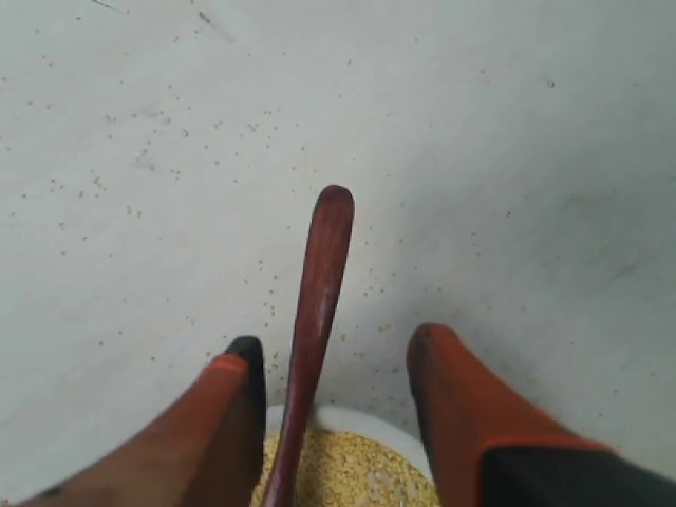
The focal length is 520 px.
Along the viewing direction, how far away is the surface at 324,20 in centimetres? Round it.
27 cm
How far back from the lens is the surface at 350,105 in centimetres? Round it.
26 cm
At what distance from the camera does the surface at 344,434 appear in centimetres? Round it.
17 cm
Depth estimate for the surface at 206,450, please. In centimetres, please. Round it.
7 cm
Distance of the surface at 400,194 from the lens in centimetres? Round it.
25 cm
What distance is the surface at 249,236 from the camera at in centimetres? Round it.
23 cm
